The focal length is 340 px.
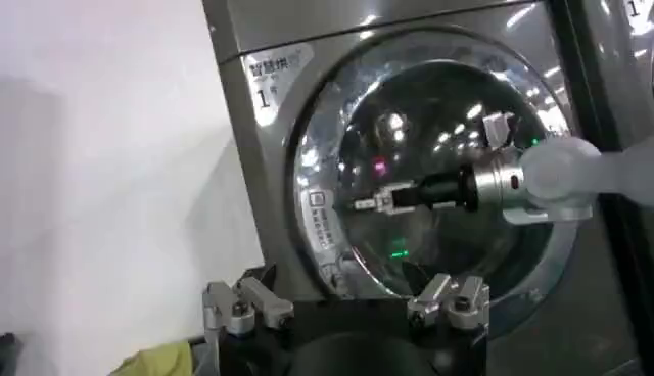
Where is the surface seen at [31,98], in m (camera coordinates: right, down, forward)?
(-1.059, -0.324, 1.208)

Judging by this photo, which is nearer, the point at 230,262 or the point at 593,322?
the point at 593,322

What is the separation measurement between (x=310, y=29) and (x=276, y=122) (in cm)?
17.5

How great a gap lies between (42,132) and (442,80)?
1.372 metres

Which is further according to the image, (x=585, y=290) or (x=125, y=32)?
(x=125, y=32)

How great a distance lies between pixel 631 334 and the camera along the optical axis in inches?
25.69

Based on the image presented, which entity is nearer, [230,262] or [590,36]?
[590,36]

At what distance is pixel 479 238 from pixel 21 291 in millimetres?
1483

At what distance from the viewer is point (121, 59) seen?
49.43 inches

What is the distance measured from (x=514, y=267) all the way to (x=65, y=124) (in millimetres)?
1472

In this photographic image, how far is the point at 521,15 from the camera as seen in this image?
2.165 ft

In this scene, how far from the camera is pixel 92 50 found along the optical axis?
48.96 inches

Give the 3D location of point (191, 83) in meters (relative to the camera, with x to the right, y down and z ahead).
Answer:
(-0.511, -0.403, 1.288)

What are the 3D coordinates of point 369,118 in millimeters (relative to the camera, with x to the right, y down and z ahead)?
(79, -124, 595)

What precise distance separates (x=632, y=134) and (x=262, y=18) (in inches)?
28.22

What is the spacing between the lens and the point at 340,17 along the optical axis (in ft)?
1.942

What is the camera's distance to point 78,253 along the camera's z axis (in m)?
1.203

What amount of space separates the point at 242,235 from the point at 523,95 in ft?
3.343

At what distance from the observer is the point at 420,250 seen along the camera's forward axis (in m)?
0.607

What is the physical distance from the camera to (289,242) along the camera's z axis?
57.1cm

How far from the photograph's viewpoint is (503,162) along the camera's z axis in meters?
0.432
